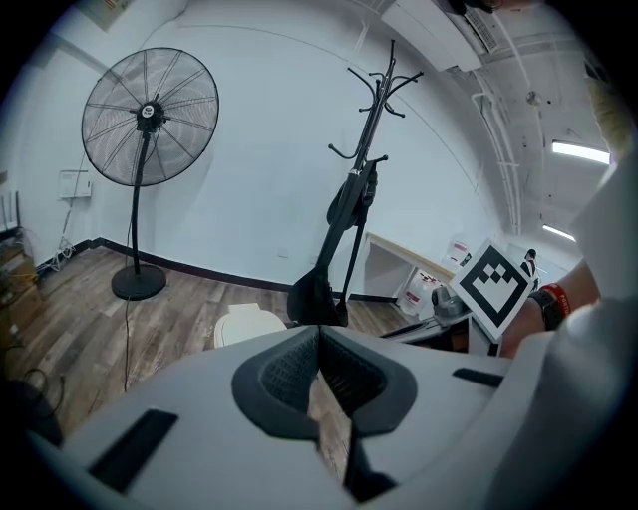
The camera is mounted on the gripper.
depth of the spot at pixel (235,265)
=> 1.169 meters
depth of the spot at pixel (409,260)
=> 0.961 meters
Tell me the distance from the viewpoint to the spot at pixel (394,181).
=> 1.331 meters
what is distance of the spot at pixel (234,224) to the camera
=> 1.066 meters
I'm trying to figure out how much farther back the spot at pixel (264,215) is than the spot at pixel (370,128). Any idea?
=> 0.555 meters
